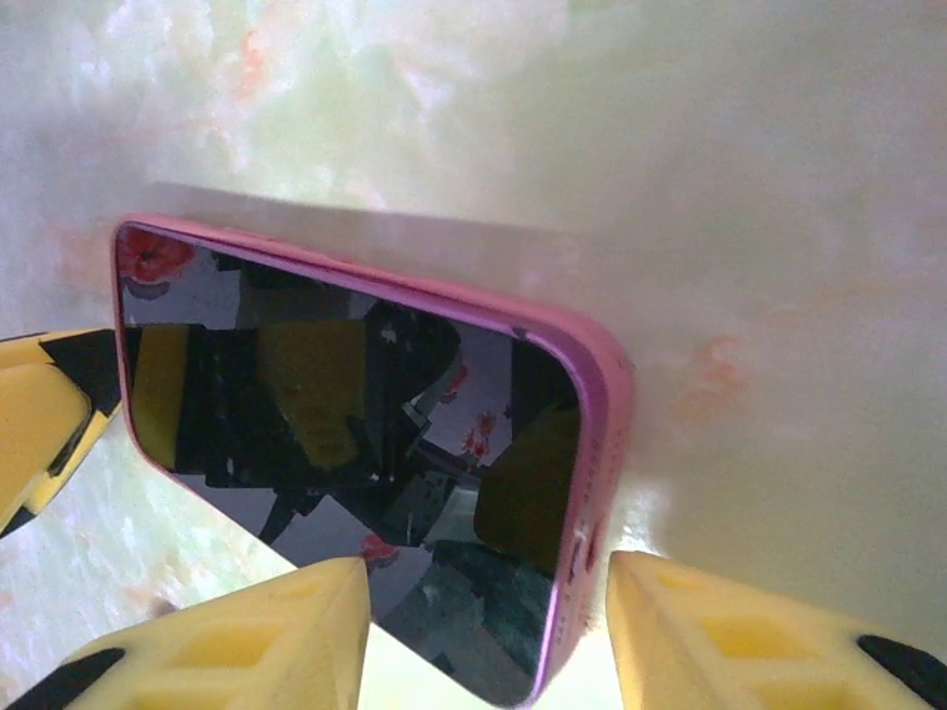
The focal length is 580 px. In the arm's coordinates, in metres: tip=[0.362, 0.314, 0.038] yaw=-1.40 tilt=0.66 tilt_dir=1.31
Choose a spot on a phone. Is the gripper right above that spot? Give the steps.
Phone: at (357, 429)
Going straight down, the gripper lands at: (496, 575)
Gap right in the image ≈ -0.031 m
Gap up in the image ≈ 0.020 m
Image right, in the arm's axes = (cos(yaw), sin(yaw)) = (cos(-1.40), sin(-1.40)) = (0.170, -0.985)
Image up, in the arm's axes = (-sin(yaw), cos(yaw)) = (0.985, 0.170)
Move = gap right × image right + gap up × image up = -0.031 × (0.170, -0.985) + 0.020 × (0.985, 0.170) = (0.014, 0.034) m
Target = tip + move = (0.362, 0.314) + (0.014, 0.034) = (0.376, 0.348) m
Length of the move = √(0.014² + 0.034²) = 0.037 m
Lined up (within 0.02 m)? 0.037 ≥ 0.02, so no
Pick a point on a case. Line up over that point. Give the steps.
Case: at (600, 429)
Going straight down, the gripper lands at: (496, 575)
Gap right in the image ≈ 0.017 m
Gap up in the image ≈ 0.027 m
Image right, in the arm's axes = (cos(yaw), sin(yaw)) = (cos(-1.40), sin(-1.40)) = (0.170, -0.985)
Image up, in the arm's axes = (-sin(yaw), cos(yaw)) = (0.985, 0.170)
Move = gap right × image right + gap up × image up = 0.017 × (0.170, -0.985) + 0.027 × (0.985, 0.170) = (0.029, -0.012) m
Target = tip + move = (0.362, 0.314) + (0.029, -0.012) = (0.391, 0.302) m
Length of the move = √(0.029² + (-0.012)²) = 0.031 m
Lined up to begin with (within 0.02 m)? 0.031 ≥ 0.02, so no
